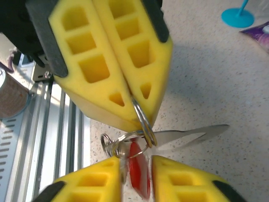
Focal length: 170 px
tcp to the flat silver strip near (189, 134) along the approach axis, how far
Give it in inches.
5.8 in
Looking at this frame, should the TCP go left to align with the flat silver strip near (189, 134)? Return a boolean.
False
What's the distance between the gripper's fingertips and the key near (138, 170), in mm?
5 mm
